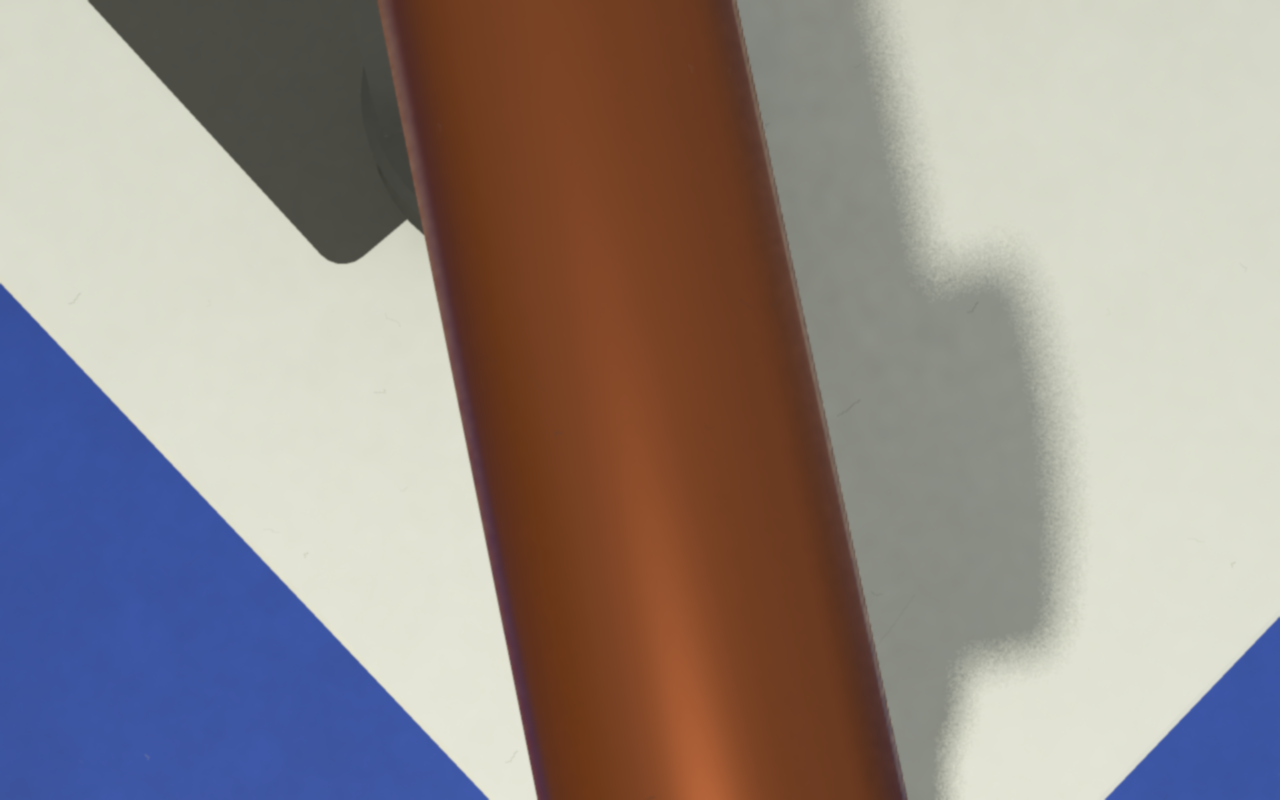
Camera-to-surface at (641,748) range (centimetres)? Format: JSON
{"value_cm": 43.2}
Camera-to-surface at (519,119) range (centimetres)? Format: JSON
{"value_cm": 44.2}
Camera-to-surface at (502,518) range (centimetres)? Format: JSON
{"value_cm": 45.1}
